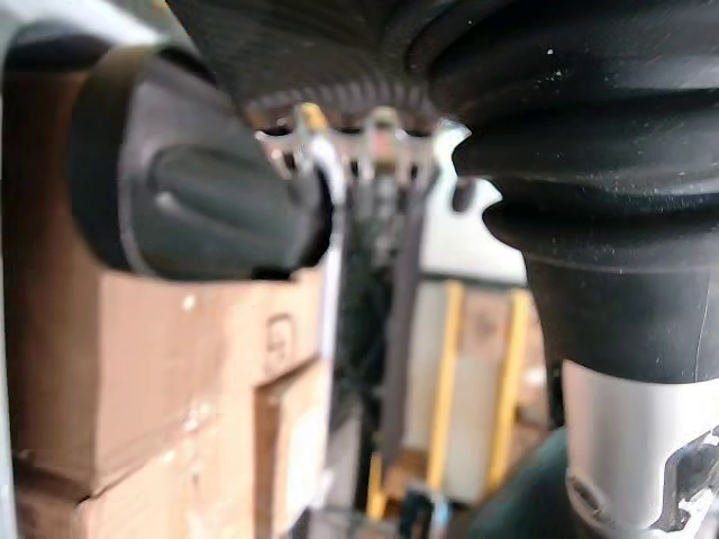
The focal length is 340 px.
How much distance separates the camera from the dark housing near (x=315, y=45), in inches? 3.0 inches
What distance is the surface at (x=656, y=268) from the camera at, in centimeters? 6.3 centimeters
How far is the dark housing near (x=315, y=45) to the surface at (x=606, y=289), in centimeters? 8.9 centimeters
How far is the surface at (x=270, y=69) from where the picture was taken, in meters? 0.085 meters
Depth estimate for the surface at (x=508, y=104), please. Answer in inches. 2.4 inches
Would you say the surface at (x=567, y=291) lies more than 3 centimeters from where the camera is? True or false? true
